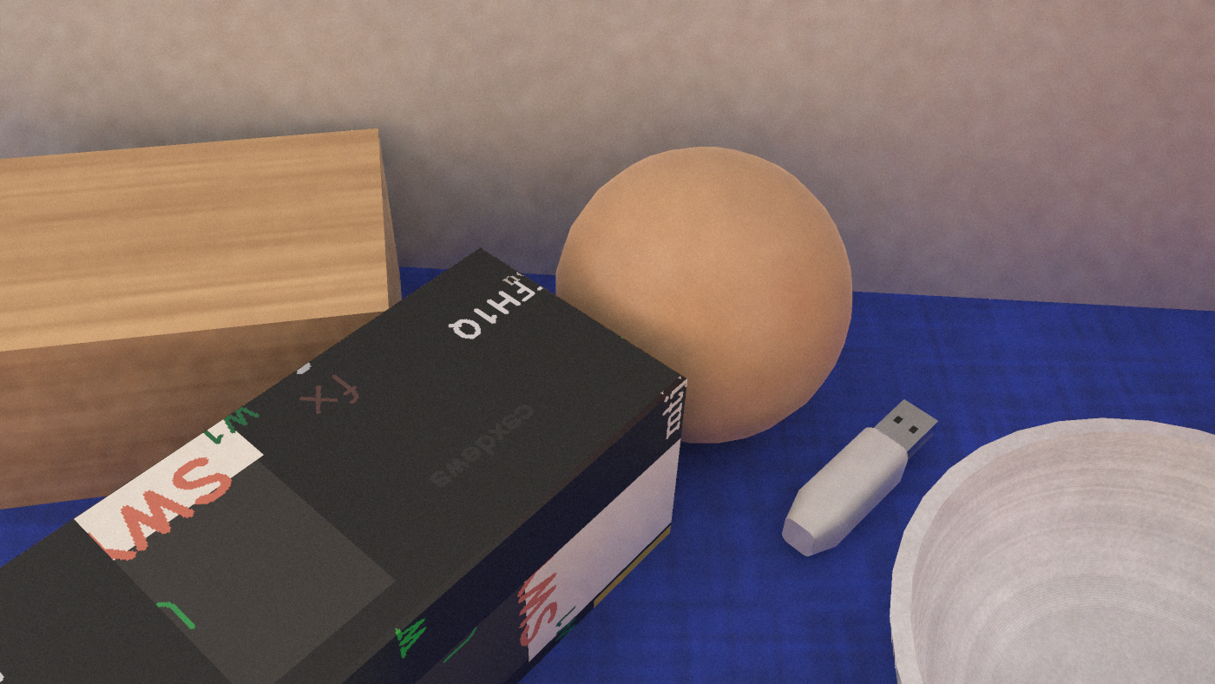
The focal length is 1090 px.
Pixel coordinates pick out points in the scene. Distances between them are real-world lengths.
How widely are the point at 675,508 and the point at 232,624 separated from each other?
0.304 ft

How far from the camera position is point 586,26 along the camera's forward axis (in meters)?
0.21

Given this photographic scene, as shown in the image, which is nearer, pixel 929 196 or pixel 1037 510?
pixel 1037 510

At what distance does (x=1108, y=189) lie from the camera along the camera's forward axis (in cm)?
23.0

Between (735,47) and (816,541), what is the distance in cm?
9.5

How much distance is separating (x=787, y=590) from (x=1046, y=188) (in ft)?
0.34

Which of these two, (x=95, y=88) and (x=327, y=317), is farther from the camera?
(x=95, y=88)

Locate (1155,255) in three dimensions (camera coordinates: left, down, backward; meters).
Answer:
(-0.122, -0.019, -0.242)

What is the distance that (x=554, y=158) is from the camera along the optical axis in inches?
9.14

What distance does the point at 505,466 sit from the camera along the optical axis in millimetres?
161

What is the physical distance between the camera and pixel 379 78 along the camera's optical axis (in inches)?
8.68

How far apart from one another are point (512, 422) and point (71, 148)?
136mm

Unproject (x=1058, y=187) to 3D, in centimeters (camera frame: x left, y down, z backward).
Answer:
(-9.5, -3.3, -23.0)

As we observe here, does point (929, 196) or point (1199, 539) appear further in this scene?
point (929, 196)

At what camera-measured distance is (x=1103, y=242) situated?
24.0cm

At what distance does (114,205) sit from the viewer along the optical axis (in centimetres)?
20.6

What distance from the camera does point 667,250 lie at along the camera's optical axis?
0.18 meters
